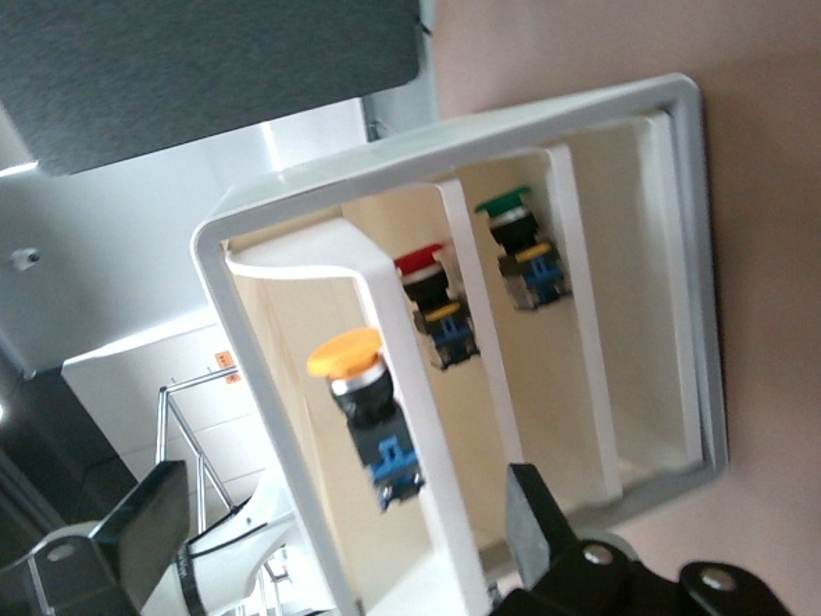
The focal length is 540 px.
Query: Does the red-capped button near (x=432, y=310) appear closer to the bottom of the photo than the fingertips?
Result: No.
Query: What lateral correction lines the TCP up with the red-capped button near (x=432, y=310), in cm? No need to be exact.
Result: 4 cm to the right.
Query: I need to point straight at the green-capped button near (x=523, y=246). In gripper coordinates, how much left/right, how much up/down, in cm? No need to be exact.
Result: 10 cm to the right, 7 cm up.
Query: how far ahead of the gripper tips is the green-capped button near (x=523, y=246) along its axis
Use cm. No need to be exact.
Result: 19 cm.
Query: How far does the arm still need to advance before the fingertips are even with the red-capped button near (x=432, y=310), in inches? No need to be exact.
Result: 7 in.
